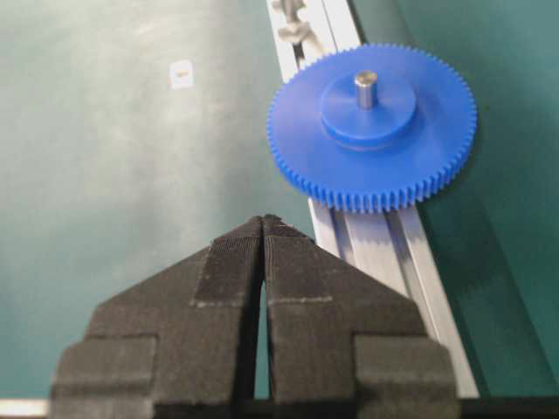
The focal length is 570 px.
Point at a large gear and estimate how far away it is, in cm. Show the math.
Position in the image: (383, 157)
Edge pixels: (274, 157), (473, 100)
Span in the image = √((473 - 274)² + (157 - 100)²) = 207 px
Real span ≈ 11.5 cm
Depth = focal length · real span / span in the image = 570 · 11.5 / 207 = 31.7 cm
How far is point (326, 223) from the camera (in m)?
0.33
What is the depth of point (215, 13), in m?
0.48
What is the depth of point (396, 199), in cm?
29.8
